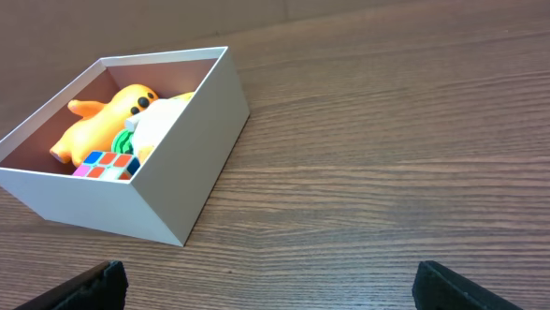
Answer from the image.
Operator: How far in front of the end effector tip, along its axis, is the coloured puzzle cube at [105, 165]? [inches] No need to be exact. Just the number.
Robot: 7
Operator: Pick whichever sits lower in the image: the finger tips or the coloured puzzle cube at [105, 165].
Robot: the finger tips
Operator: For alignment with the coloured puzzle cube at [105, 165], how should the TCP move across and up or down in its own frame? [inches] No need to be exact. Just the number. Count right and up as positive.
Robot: [-6, -2]
